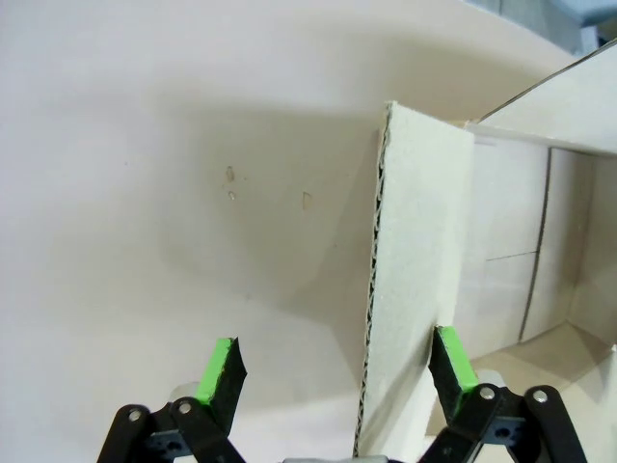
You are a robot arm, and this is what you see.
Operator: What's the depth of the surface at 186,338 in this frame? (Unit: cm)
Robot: Around 25.5 cm.
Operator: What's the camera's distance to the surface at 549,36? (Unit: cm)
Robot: Roughly 121.0 cm from the viewpoint.
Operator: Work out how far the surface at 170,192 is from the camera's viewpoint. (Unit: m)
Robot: About 0.226 m from the camera.
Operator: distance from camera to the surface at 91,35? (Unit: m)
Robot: 0.179 m or so.
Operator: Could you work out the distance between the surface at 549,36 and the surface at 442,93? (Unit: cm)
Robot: About 166.4 cm, straight-line.
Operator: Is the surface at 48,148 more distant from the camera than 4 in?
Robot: yep
